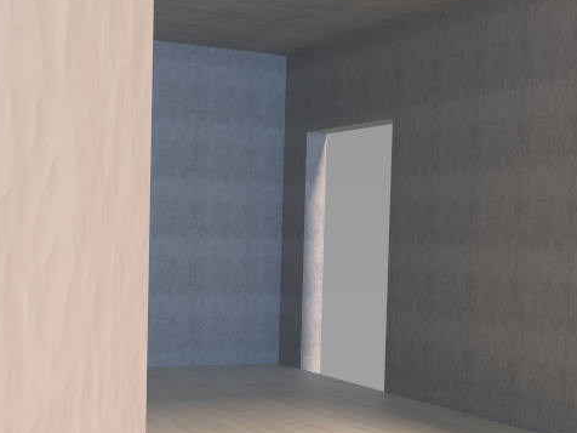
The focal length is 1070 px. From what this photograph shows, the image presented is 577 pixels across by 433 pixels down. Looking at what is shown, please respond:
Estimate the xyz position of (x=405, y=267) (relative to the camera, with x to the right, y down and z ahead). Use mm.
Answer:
(857, 373, 7843)

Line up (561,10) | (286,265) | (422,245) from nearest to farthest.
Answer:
(561,10) → (422,245) → (286,265)

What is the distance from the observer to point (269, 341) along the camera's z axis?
9.71m

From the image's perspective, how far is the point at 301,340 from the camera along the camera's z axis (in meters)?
9.35

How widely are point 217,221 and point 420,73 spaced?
101 inches

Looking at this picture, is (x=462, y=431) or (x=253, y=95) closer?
(x=462, y=431)

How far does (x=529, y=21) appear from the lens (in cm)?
666

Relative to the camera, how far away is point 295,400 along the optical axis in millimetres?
7494

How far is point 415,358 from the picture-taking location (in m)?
7.68

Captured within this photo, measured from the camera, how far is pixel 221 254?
9523mm

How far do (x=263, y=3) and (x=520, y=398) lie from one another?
3247 millimetres

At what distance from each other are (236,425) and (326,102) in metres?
3.47

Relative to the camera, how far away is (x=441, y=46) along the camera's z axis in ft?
24.7

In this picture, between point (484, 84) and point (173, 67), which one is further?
point (173, 67)

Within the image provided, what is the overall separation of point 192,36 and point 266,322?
2.57 m

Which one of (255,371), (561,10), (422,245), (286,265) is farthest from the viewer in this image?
(286,265)

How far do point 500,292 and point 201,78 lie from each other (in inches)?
149

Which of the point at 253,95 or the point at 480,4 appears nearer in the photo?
the point at 480,4

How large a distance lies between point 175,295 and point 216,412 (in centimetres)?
255

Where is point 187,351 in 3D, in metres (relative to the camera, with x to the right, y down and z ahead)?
(-0.88, 1.17, 9.38)

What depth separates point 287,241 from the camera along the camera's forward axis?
965cm

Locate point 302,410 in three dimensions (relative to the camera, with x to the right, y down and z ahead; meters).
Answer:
(0.09, 1.29, 7.07)

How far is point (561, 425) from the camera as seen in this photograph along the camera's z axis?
20.3ft
